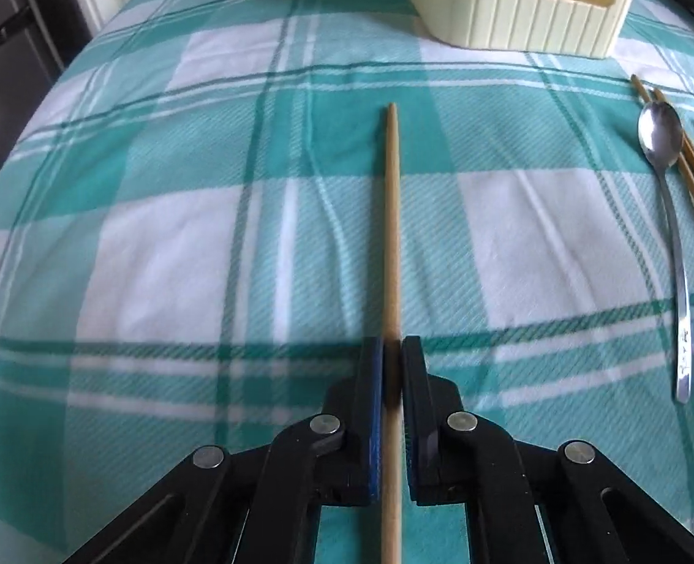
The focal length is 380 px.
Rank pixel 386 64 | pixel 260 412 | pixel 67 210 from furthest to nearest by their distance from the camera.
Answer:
1. pixel 386 64
2. pixel 67 210
3. pixel 260 412

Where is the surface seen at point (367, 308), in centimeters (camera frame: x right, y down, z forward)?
(0.7, 1.0, 13.7)

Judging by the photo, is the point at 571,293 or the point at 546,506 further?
the point at 571,293

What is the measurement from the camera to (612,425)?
106 mm

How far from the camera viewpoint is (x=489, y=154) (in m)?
0.166

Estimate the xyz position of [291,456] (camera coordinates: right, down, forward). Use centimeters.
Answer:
(-1.1, 3.4, 6.8)

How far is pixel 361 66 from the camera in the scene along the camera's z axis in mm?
206

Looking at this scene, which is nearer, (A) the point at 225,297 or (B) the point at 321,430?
(B) the point at 321,430

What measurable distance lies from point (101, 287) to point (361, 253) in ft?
0.399

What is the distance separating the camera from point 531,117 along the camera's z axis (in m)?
0.177

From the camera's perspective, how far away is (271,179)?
0.168m

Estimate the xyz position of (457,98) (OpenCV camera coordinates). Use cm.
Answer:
(6.0, -10.2, 18.7)

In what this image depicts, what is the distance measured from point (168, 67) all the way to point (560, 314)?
0.978 ft

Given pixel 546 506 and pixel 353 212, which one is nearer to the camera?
pixel 546 506

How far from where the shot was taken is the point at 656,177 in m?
0.155

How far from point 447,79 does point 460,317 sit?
0.486ft

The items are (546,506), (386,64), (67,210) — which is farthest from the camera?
(386,64)

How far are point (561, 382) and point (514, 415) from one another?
0.073 feet

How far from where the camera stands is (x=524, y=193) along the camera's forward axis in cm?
15.4

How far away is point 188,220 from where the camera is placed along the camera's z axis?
16.2cm

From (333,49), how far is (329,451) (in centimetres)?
23.8

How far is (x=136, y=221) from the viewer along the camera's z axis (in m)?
0.165

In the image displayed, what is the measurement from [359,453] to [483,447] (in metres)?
0.025
